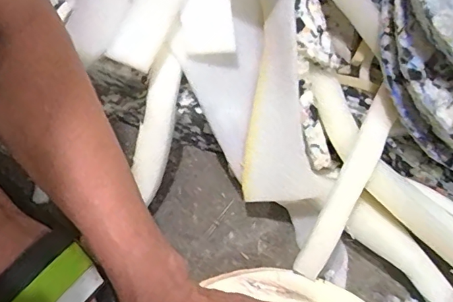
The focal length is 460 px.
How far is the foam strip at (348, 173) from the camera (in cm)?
44.8
